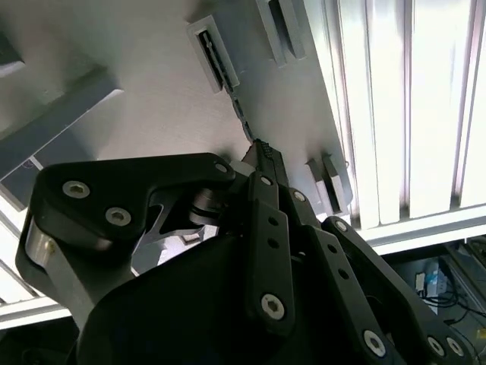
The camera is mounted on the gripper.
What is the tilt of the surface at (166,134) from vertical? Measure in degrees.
About 90 deg.
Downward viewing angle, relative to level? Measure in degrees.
About 56 deg.
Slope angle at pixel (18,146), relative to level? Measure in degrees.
About 88 deg.
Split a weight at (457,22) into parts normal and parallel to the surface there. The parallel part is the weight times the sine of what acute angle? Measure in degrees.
About 0 deg.
